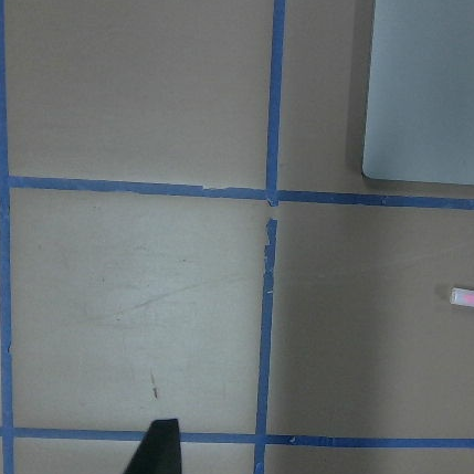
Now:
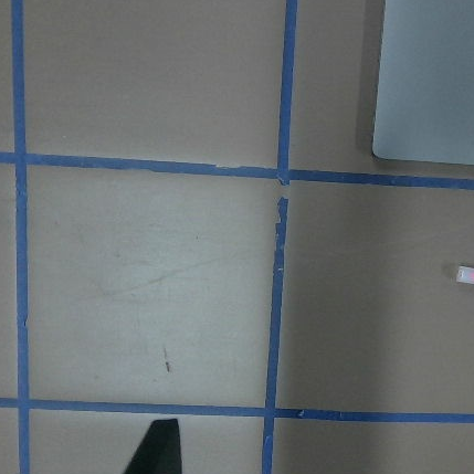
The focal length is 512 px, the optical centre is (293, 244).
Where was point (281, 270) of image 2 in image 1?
[270, 293]
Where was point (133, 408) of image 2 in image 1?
[120, 435]
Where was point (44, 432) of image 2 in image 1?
[29, 461]
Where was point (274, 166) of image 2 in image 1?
[263, 187]
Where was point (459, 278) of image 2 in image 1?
[452, 300]
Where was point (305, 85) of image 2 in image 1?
[293, 105]
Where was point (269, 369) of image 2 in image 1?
[259, 394]
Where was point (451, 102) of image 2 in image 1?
[442, 121]
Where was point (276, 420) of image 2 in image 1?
[267, 447]
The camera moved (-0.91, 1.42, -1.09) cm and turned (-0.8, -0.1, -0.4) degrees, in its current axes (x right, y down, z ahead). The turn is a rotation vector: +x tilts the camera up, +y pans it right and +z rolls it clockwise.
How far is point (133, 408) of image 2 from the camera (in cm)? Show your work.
In image 1: (120, 435)
Lens distortion: small
Corrected for the turn = (120, 435) rotated by (0.8, 0.1, 0.4) degrees = (121, 426)
Parallax in y = 426 − 408 = 18 px
Pixels from centre = 426 − 244 = 182 px
Depth = (focal length × move down − pixels from centre × move ahead) / parallax = (512 × 1.42 − 182 × (-1.09)) / 18 = (727.04 − (-198.38)) / 18 = 925.42 / 18 = 51.4 cm
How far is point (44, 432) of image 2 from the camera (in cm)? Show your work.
In image 1: (29, 461)
Lens distortion: small
Corrected for the turn = (29, 461) rotated by (0.8, 0.1, 0.4) degrees = (30, 451)
Parallax in y = 451 − 432 = 19 px
Pixels from centre = 451 − 244 = 207 px
Depth = (focal length × move down − pixels from centre × move ahead) / parallax = (512 × 1.42 − 207 × (-1.09)) / 19 = (727.04 − (-225.63)) / 19 = 952.67 / 19 = 50.1 cm
